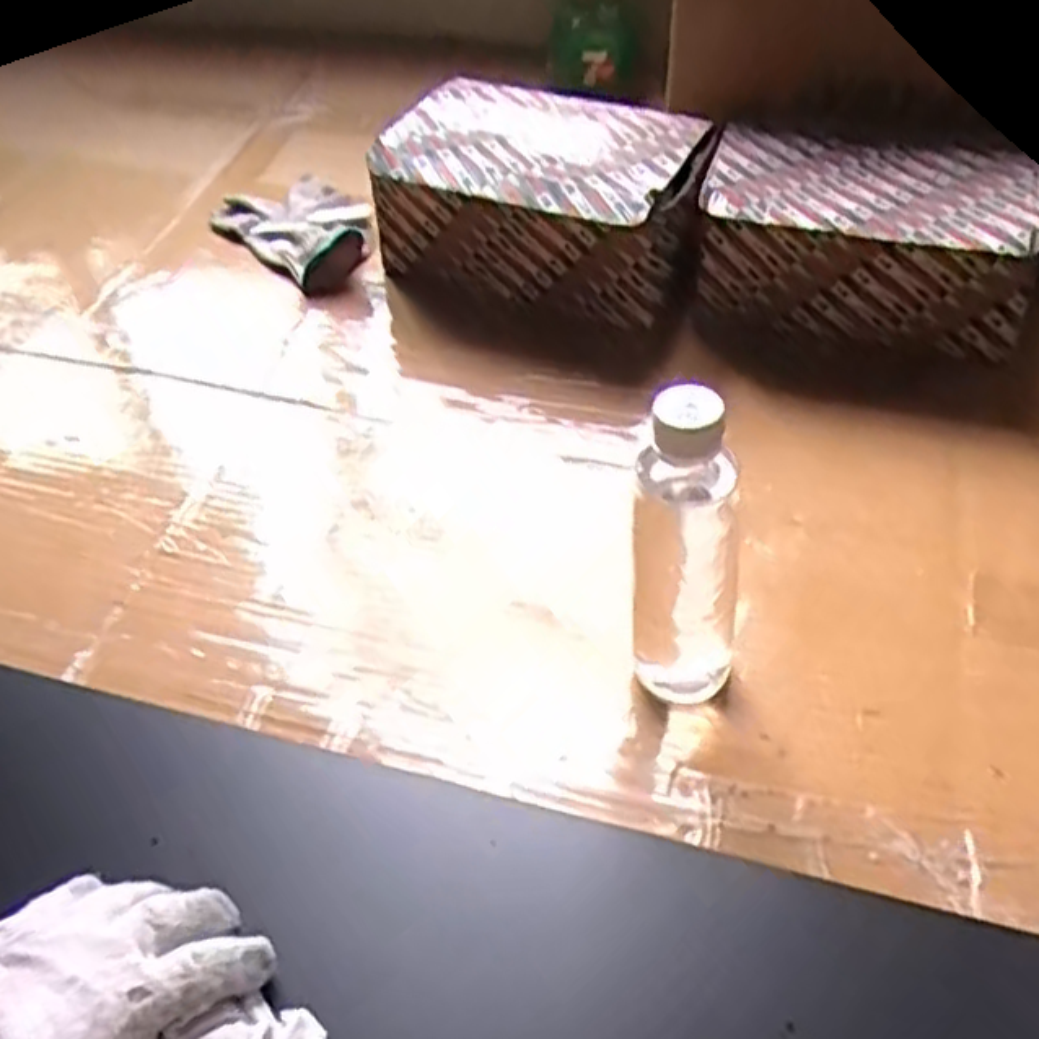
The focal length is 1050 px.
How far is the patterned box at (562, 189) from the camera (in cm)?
79.8
